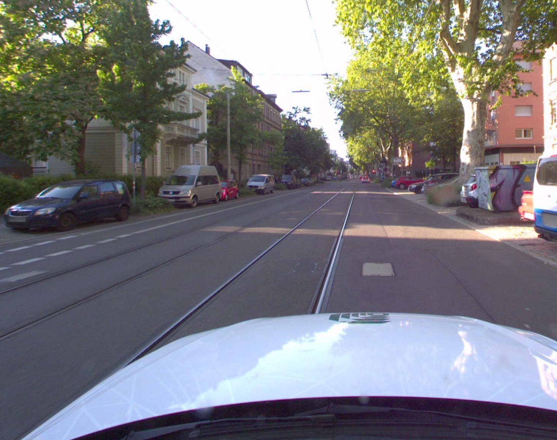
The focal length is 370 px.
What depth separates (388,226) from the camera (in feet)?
35.1

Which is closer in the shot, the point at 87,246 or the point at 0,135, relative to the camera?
the point at 87,246

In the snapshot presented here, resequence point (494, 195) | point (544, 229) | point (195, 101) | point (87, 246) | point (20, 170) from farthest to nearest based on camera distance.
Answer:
1. point (195, 101)
2. point (20, 170)
3. point (494, 195)
4. point (87, 246)
5. point (544, 229)

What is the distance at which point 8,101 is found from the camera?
59.9 ft

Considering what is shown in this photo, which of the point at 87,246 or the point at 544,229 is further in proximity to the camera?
the point at 87,246

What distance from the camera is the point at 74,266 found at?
24.4 ft

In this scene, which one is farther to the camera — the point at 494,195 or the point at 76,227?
the point at 76,227

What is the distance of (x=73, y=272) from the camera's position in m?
7.04

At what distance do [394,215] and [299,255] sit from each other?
7.73 meters

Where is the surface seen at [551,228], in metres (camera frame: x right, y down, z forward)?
(5.29, 0.22, 6.26)

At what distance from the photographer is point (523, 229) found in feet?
29.6

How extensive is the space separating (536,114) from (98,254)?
47354mm

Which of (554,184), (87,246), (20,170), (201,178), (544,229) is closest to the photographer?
(554,184)

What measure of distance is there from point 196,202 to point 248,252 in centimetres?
1466

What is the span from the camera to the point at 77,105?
19.2 metres

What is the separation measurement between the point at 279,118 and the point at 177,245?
2638 inches

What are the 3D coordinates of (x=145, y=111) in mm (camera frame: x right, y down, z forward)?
(-6070, -5138, 18579)

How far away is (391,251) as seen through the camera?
7275 millimetres

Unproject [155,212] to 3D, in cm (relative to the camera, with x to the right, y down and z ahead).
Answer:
(-546, -44, 1868)

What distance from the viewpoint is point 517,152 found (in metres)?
39.3

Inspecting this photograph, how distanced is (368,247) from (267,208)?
36.9 ft

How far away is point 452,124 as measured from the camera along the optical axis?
143ft

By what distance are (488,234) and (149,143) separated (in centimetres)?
1570
